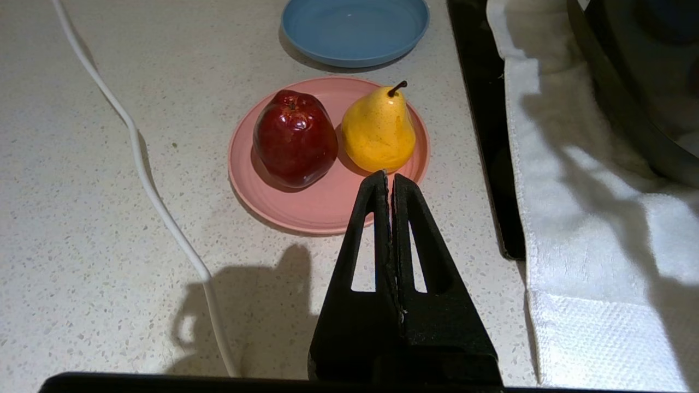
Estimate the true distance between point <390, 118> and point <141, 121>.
11.7 inches
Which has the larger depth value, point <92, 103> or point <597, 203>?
Point <92, 103>
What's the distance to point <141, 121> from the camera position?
16.1 inches
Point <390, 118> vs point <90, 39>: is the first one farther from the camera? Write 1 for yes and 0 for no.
0
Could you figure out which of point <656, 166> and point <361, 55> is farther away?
Point <361, 55>
